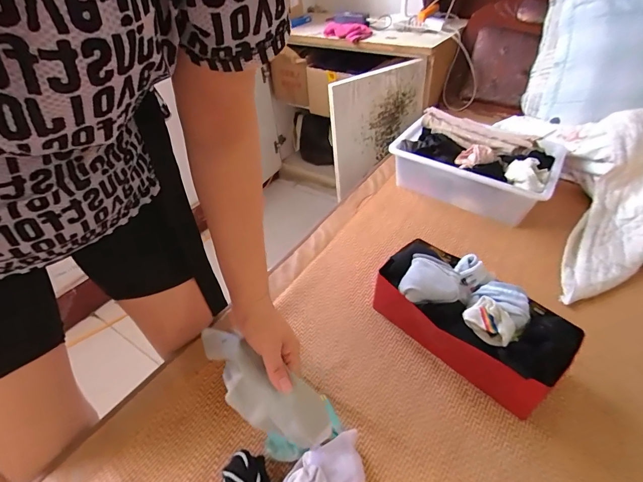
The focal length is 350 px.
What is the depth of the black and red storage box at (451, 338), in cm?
55.8
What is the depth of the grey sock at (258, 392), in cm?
41.8
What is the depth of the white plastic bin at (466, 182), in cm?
87.6
